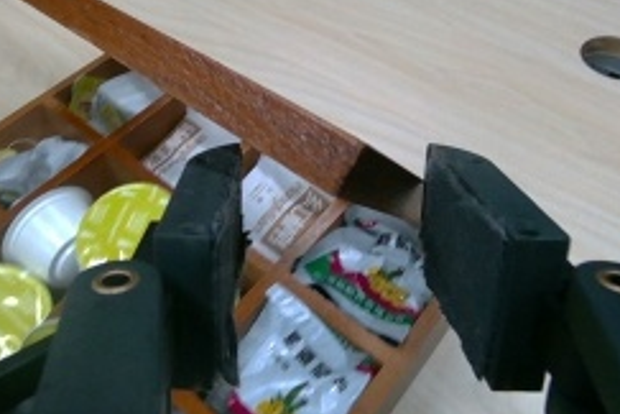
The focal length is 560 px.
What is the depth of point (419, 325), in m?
0.226
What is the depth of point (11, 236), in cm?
27.3
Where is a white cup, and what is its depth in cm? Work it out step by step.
Position in the image: (39, 236)
Opposite edges: (37, 273), (52, 190)
Span in pixels = √((52 − 37)² + (273 − 190)²) = 84 px
Actual span ≈ 4.1 cm
Depth = focal length × actual span ÷ span in pixels = 560 × 4.1 ÷ 84 = 27.3 cm
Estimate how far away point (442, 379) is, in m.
0.262
